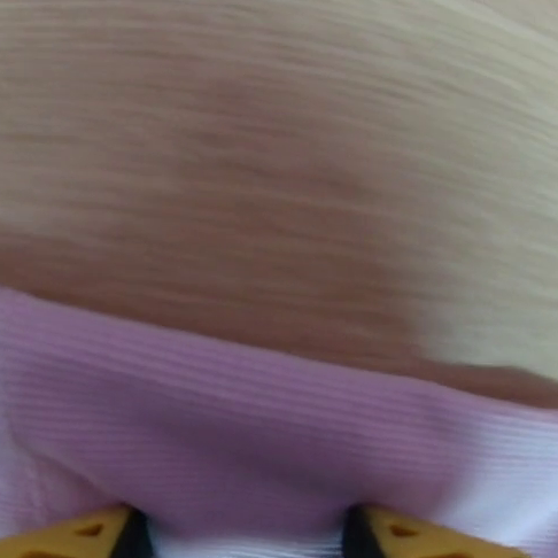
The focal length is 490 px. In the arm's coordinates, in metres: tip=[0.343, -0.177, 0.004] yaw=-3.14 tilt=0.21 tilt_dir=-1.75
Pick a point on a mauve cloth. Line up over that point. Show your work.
Mauve cloth: at (68, 412)
Where the gripper would land: (251, 526)
Offset right in the picture ≈ -0.033 m
Offset up in the picture ≈ 0.029 m
Picture right, in the arm's axes = (cos(yaw), sin(yaw)) = (cos(-3.14), sin(-3.14)) = (-1.000, -0.002)
Picture up, in the arm's axes = (-sin(yaw), cos(yaw)) = (0.002, -1.000)
Move = offset right × picture right + offset up × picture up = -0.033 × (-1.000, -0.002) + 0.029 × (0.002, -1.000) = (0.033, -0.029) m
Target = tip + move = (0.343, -0.177) + (0.033, -0.029) = (0.376, -0.206) m
Length of the move = √(0.033² + (-0.029)²) = 0.044 m
Lined up before moving (within 0.02 m)? 0.044 ≥ 0.02, so no
